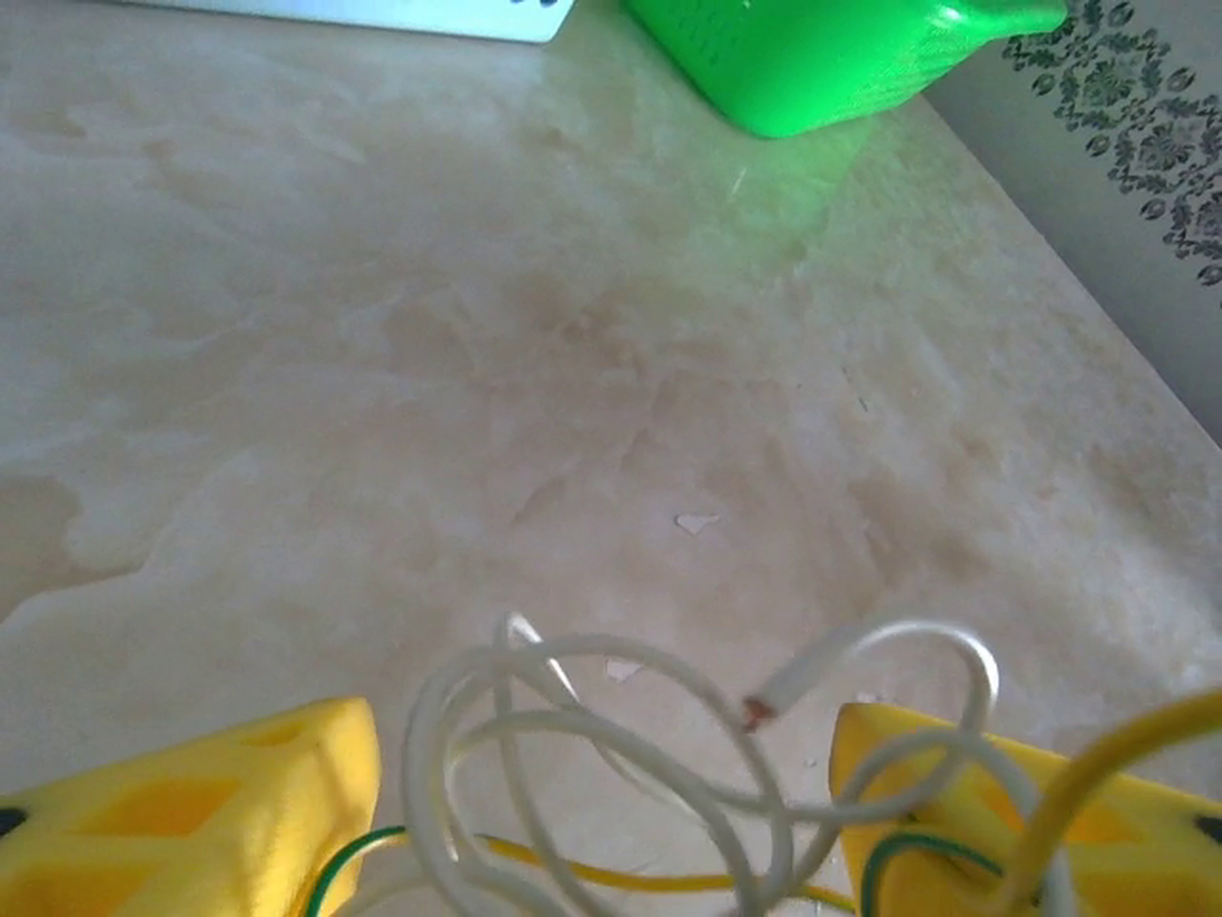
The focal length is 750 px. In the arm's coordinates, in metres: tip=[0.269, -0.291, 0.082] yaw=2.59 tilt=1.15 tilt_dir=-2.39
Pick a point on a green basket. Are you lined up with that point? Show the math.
Green basket: at (787, 67)
Where the gripper would land if it went straight down: (425, 822)
Gap right in the picture ≈ 0.095 m
Gap up in the picture ≈ 0.291 m
Picture right, in the arm's axes = (cos(yaw), sin(yaw)) = (cos(2.59), sin(2.59)) = (-0.852, 0.524)
Picture up, in the arm's axes = (-sin(yaw), cos(yaw)) = (-0.524, -0.852)
Move = gap right * picture right + gap up * picture up = 0.095 * (-0.852, 0.524) + 0.291 * (-0.524, -0.852) = (-0.233, -0.198) m
Goal = tip + move = (0.269, -0.291) + (-0.233, -0.198) = (0.036, -0.489) m
Distance to move = sqrt((-0.233)^2 + (-0.198)^2) = 0.306 m
Lined up (within 0.02 m)? 0.306 >= 0.02, so no
